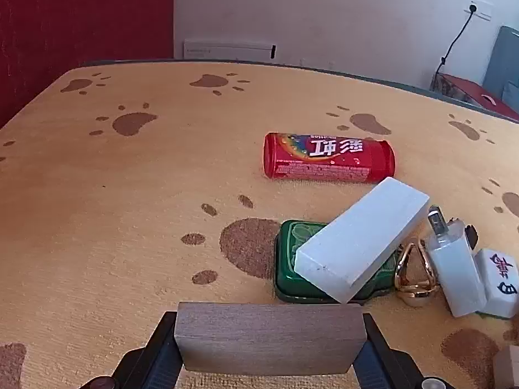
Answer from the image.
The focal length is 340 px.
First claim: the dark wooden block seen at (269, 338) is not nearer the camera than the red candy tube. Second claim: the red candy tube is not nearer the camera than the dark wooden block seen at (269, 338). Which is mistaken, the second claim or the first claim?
the first claim

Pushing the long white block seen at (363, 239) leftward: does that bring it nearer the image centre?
yes

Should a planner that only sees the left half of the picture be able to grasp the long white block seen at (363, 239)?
no

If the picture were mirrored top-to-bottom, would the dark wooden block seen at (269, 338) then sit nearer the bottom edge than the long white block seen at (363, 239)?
no

